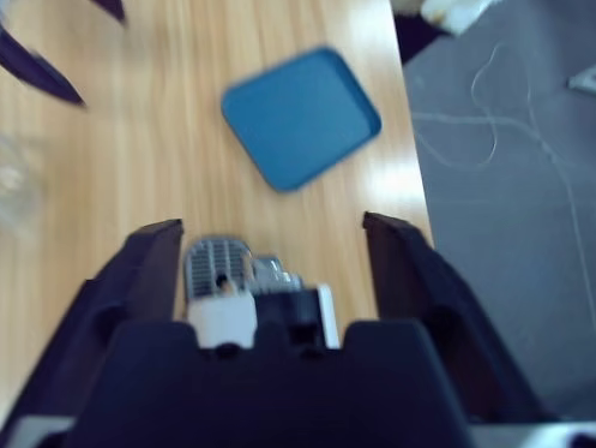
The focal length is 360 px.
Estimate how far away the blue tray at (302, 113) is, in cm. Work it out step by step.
Physical span ≈ 16.7 cm
Edges: (271, 68), (333, 164)
Apparent span = √((333 − 271)² + (164 − 68)²) = 114 px
Depth = focal length × physical span / apparent span = 360 × 16.7 / 114 = 52.7 cm
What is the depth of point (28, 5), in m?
0.42
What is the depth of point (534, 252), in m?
1.78
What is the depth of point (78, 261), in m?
0.39
